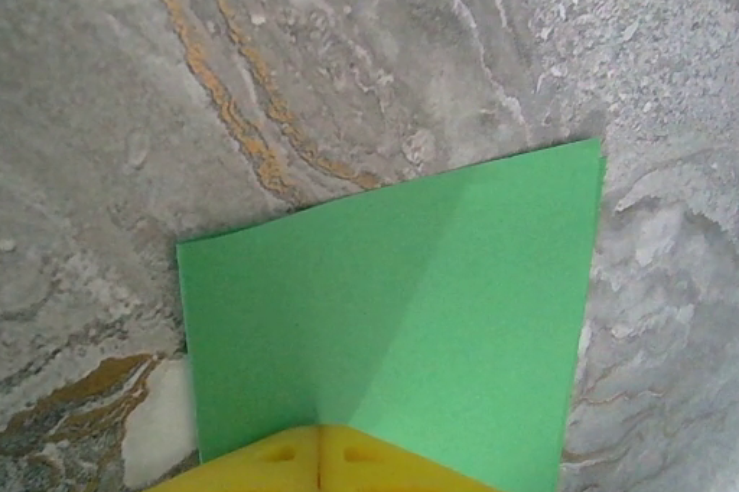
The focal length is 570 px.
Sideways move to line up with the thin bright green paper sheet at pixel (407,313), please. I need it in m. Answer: Right by 0.016 m.
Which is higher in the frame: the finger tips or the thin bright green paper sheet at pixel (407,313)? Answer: The thin bright green paper sheet at pixel (407,313).
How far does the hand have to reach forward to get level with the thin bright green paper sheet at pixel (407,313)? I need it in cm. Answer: Roughly 1.7 cm.
